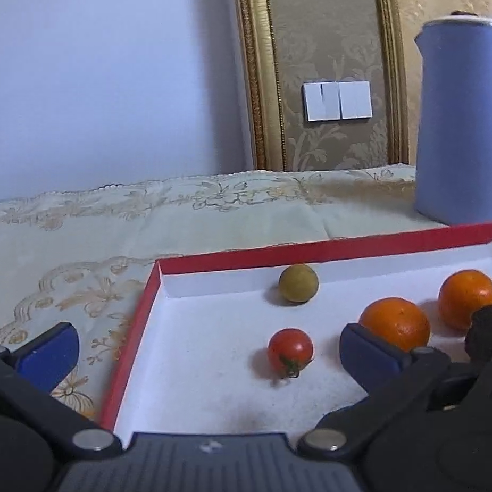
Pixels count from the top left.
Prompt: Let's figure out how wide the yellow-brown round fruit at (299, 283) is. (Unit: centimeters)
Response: Around 2.9 cm, I'd say.

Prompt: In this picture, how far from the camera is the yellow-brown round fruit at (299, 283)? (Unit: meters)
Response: Roughly 0.276 m.

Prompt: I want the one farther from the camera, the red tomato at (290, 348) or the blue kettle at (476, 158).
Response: It would be the blue kettle.

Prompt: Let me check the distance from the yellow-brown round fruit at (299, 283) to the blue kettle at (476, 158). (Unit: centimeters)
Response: ~25.1 cm

